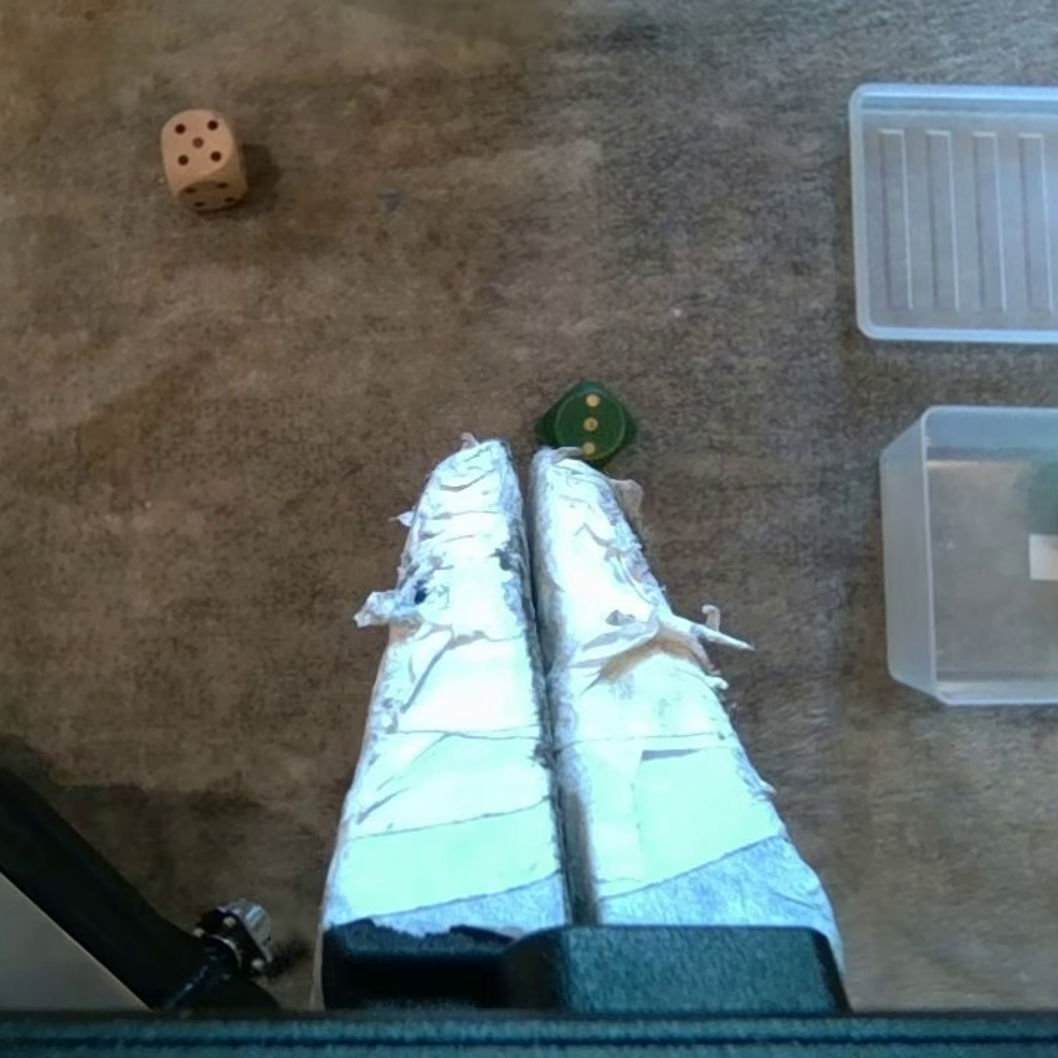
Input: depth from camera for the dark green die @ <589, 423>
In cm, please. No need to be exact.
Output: Around 60 centimeters
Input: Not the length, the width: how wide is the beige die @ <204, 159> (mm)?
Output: Around 54 millimeters
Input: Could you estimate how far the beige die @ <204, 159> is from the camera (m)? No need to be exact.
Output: Around 0.63 meters
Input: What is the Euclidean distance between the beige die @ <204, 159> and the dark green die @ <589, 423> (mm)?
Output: Around 310 millimeters
